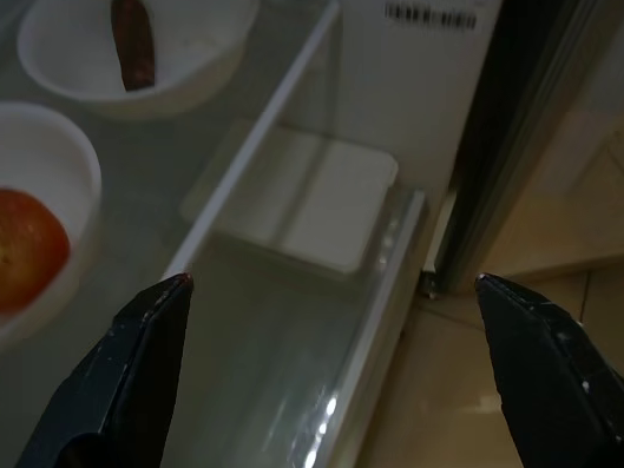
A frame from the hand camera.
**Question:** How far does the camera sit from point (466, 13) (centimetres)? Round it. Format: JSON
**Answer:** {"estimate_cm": 31}

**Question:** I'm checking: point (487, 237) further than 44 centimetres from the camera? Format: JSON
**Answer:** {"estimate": true}

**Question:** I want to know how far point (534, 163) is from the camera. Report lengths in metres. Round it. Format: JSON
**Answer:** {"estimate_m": 0.46}

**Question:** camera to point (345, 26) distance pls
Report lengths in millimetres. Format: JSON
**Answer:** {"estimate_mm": 354}

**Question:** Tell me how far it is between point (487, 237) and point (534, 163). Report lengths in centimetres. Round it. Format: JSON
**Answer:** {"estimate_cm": 16}

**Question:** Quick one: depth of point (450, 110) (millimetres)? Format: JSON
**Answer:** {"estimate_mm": 392}

